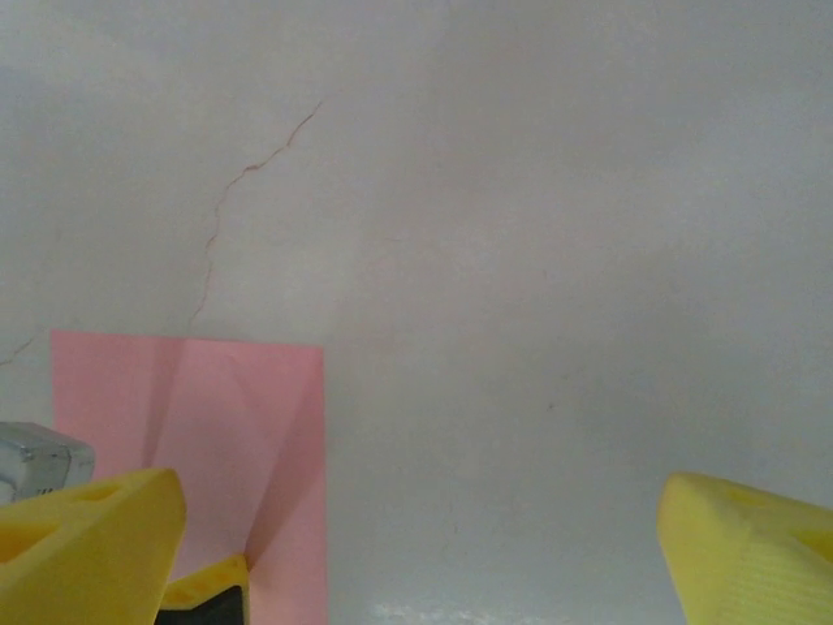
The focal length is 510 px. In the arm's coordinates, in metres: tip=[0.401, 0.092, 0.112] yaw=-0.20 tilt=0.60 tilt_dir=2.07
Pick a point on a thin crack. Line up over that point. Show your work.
Thin crack: pixel (247, 169)
Going straight down, the gripper lands at: (531, 402)
Offset right in the image ≈ -0.129 m
Offset up in the image ≈ 0.095 m
Image right, in the arm's axes = (cos(yaw), sin(yaw)) = (cos(-0.20), sin(-0.20)) = (0.980, -0.199)
Image up, in the arm's axes = (-sin(yaw), cos(yaw)) = (0.199, 0.980)
Move = offset right × image right + offset up × image up = -0.129 × (0.980, -0.199) + 0.095 × (0.199, 0.980) = (-0.108, 0.119) m
Goal = tip + move = (0.401, 0.092) + (-0.108, 0.119) = (0.293, 0.211) m
Distance to move = √((-0.108)² + 0.119²) = 0.161 m
Lined up before the move (within 0.02 m)? 0.161 ≥ 0.02, so no
